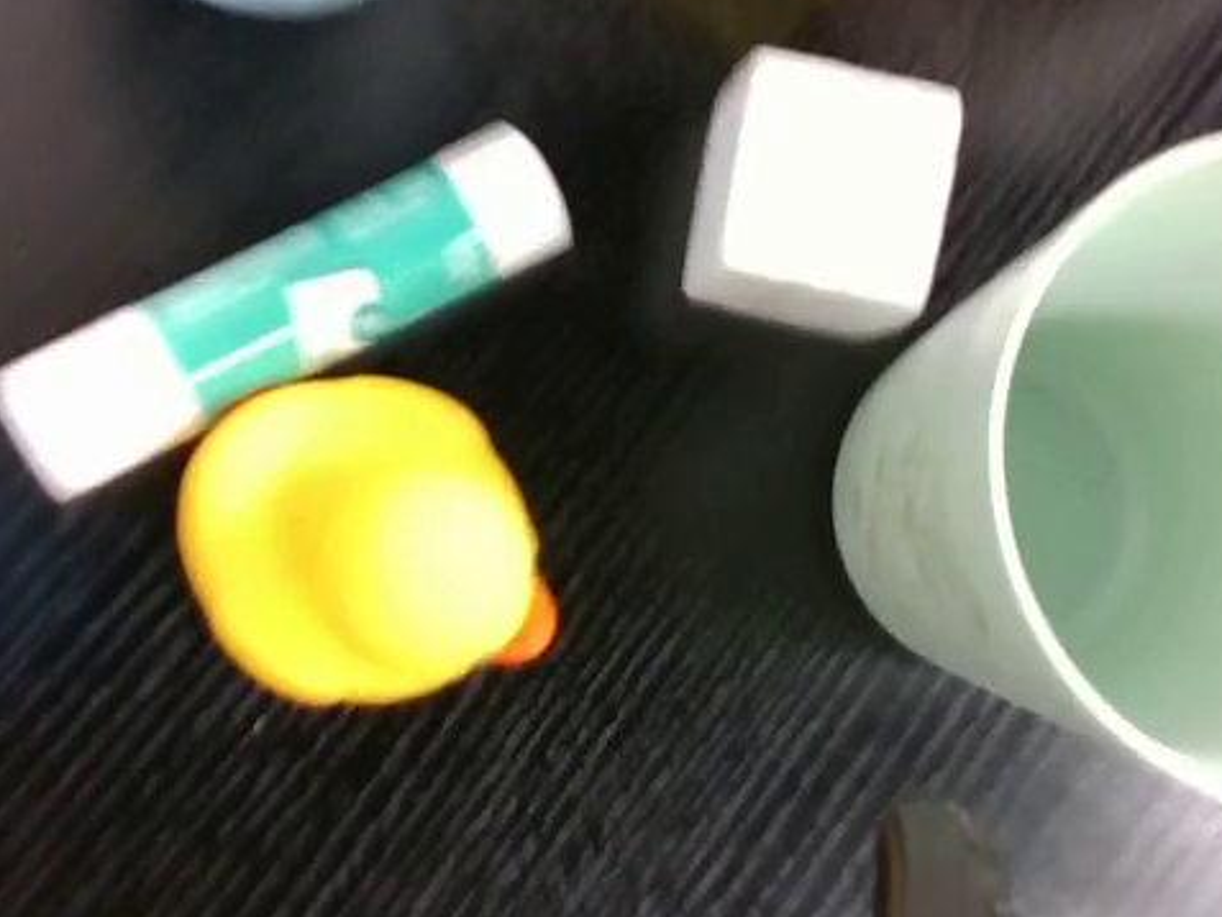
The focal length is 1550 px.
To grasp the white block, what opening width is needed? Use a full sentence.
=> A grasp on the white block requires a jaw opening of about 3.7 cm.
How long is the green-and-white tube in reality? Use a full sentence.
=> The longest measurement of the green-and-white tube is around 8.6 cm.
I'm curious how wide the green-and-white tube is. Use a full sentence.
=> The real-world width of the green-and-white tube is close to 2.0 cm.
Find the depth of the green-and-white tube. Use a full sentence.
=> The camera sees the green-and-white tube at a depth of 22.6 cm.
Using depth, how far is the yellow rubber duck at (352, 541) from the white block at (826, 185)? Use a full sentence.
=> The straight-line distance between the yellow rubber duck and the white block is 8.7 cm.
